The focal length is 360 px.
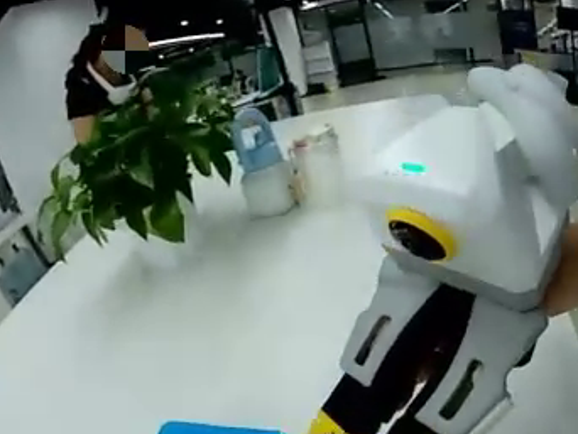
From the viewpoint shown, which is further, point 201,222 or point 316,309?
point 201,222

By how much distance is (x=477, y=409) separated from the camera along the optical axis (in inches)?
4.27

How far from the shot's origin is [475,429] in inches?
4.18

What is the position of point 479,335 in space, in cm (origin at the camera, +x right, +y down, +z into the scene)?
(7.6, 4.6, 12.3)

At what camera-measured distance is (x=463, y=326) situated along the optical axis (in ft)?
0.436

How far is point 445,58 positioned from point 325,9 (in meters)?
2.222

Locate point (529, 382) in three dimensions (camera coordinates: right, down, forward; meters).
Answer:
(0.212, 0.144, 0.239)

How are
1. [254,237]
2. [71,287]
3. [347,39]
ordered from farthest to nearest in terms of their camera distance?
[347,39]
[71,287]
[254,237]

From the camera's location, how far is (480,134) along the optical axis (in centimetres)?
10.0

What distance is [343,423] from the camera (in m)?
0.140

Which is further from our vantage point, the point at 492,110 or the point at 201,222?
the point at 201,222

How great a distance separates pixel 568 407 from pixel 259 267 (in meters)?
0.453

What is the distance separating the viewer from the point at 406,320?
0.148 metres

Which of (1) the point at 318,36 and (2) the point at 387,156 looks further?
(1) the point at 318,36

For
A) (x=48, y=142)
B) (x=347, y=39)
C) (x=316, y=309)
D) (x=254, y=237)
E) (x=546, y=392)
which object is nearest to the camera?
(x=546, y=392)

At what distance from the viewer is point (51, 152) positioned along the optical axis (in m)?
2.551

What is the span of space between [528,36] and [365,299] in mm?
6449

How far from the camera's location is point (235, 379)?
35.8 cm

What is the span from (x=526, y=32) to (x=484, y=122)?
21.643 ft

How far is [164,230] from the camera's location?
0.546 meters

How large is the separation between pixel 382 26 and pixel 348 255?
612.3 cm

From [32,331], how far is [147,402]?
45.8 cm

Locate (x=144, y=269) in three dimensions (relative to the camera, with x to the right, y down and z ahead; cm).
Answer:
(-29.0, 9.6, 66.7)
